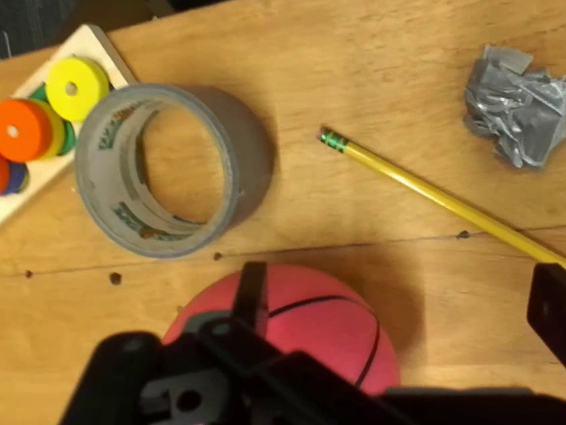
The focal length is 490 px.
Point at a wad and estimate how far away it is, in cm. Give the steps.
Position in the image: (520, 108)
Edges: (469, 77), (564, 138)
Size in pixels = sqrt((564 - 469)**2 + (138 - 77)**2) = 113 px
Actual size ~ 5.1 cm
Depth = focal length * actual size / size in pixels = 490 * 5.1 / 113 = 22.1 cm
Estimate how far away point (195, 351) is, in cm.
11.3
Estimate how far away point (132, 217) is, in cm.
26.3
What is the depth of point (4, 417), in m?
0.383
